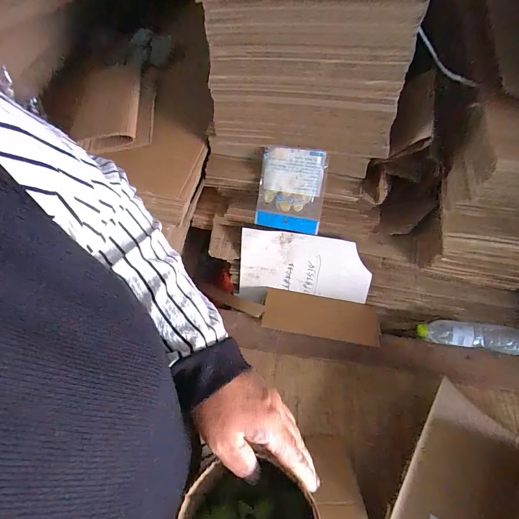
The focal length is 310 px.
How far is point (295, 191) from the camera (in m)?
0.648
